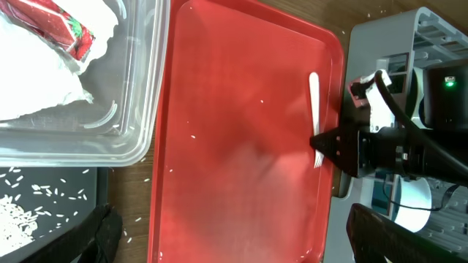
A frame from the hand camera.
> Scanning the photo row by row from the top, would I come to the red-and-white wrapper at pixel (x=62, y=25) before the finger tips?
Yes.
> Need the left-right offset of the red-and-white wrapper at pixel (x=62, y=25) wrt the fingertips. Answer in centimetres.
For the red-and-white wrapper at pixel (x=62, y=25): 15.2 cm to the left.
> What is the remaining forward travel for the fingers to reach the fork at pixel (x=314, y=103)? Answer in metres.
The fork at pixel (x=314, y=103): 0.296 m.
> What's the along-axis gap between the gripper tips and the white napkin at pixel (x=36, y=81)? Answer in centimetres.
Roughly 11.7 cm ahead of the tips.
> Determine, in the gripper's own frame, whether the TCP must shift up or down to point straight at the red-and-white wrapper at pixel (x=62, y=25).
In the end effector's frame, pointing straight at the red-and-white wrapper at pixel (x=62, y=25) requires the gripper to move up.
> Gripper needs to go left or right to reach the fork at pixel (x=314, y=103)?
Looks like right.
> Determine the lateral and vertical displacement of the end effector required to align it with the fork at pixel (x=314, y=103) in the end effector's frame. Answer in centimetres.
Aligning the claw with the fork at pixel (x=314, y=103) in the gripper's own frame takes 13.0 cm to the right and 5.5 cm down.
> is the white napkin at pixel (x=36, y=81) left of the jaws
Yes
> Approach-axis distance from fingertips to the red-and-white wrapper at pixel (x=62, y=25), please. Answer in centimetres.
15.8 cm forward.
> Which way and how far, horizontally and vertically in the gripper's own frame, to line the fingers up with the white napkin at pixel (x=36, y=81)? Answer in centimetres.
The sideways and vertical offset from the gripper's axis to the white napkin at pixel (x=36, y=81) is 15.9 cm to the left and 2.6 cm up.
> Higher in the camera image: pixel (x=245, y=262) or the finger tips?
In the camera image, the finger tips appear higher than pixel (x=245, y=262).
